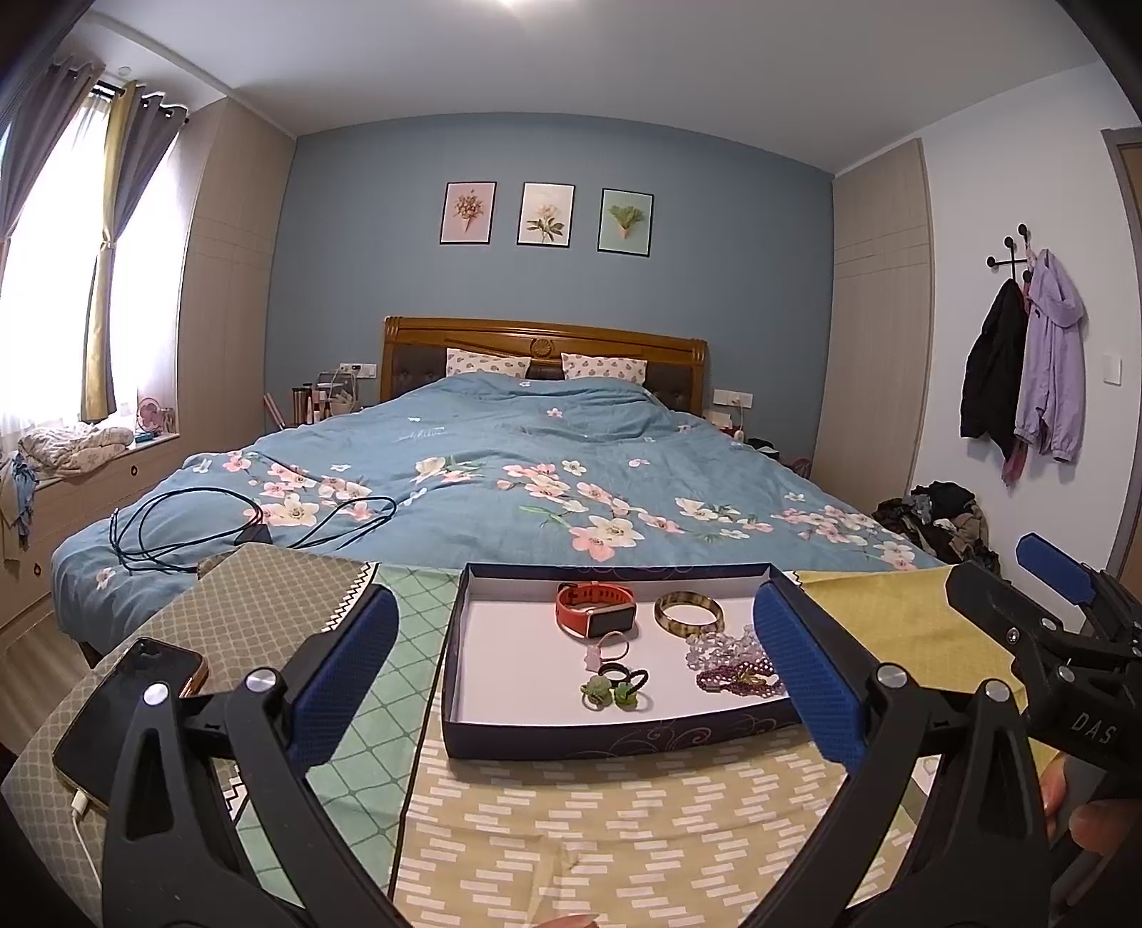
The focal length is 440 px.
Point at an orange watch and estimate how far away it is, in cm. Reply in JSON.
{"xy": [592, 610], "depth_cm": 32.0}
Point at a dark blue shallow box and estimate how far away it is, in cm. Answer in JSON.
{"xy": [513, 668], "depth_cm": 28.1}
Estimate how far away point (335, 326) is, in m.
2.302
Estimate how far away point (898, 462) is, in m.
1.771
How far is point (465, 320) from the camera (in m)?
2.287
